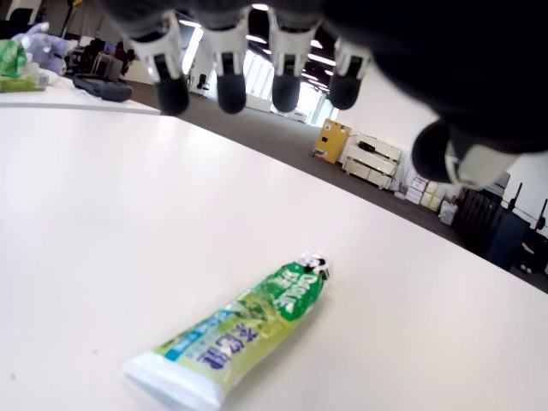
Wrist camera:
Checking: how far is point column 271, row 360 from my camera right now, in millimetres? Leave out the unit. 165
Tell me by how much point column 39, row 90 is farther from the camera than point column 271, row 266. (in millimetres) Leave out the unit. 299
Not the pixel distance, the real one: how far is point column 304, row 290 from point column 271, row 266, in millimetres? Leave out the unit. 62
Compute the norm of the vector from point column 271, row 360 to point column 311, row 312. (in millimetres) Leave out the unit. 63
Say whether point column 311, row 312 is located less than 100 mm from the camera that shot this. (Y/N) N
